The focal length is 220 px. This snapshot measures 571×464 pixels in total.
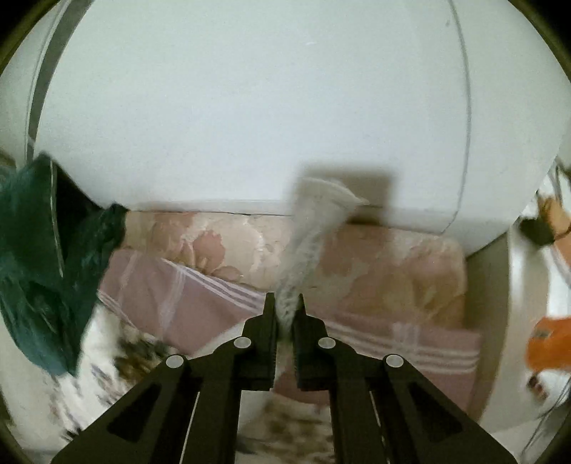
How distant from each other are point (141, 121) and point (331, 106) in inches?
6.97

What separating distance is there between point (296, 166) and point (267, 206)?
6.0 centimetres

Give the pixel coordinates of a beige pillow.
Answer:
(393,271)

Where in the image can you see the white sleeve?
(314,228)

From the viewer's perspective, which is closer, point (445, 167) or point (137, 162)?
point (445, 167)

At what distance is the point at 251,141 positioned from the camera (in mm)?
164

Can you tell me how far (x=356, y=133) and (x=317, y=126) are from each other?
0.028m

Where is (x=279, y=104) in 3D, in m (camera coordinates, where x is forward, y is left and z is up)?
(0.127, 0.003, 0.094)

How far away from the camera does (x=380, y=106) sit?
0.107 m

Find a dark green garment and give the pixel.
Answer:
[46,271]

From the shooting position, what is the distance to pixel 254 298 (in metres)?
0.170

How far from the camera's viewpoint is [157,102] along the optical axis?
0.134m

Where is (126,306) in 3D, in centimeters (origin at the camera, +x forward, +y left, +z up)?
(20.8, 19.3, -7.7)

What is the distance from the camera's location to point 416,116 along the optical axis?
0.336 feet

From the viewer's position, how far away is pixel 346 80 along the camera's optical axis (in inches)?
3.87

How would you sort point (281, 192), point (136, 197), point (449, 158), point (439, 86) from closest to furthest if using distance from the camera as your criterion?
point (439, 86) → point (449, 158) → point (281, 192) → point (136, 197)

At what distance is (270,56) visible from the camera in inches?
3.67

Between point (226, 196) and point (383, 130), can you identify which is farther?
point (226, 196)

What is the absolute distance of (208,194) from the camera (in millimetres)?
243

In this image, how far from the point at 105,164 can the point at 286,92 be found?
0.292 meters

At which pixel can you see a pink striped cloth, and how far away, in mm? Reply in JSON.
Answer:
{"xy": [200, 296], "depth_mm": 181}
